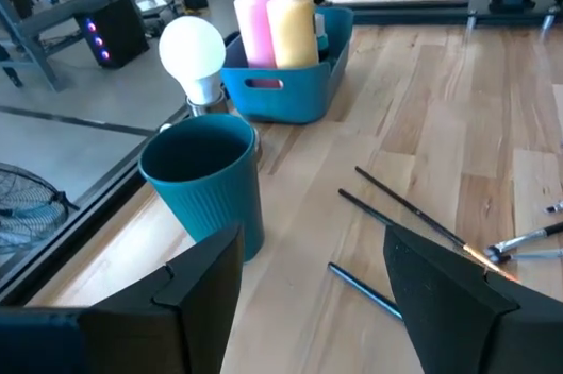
If this photo were flipped upside down, would the teal cup at (204, 183) appear below the white light bulb at (194, 50)?
[A] yes
[B] no
[B]
Which vertical rule-of-thirds line is the white light bulb at (194, 50) farther from: right or left?
[A] right
[B] left
[A]
To tow the white light bulb at (194, 50) further from the centre of the photo, which side of it should the rope be tied to, left or right?
[A] left
[B] right
[A]
Suppose the image is rotated 180 degrees. Which of the teal cup at (204, 183) or the white light bulb at (194, 50) would end up nearer the top edge?
[A] the white light bulb
[B] the teal cup
[B]
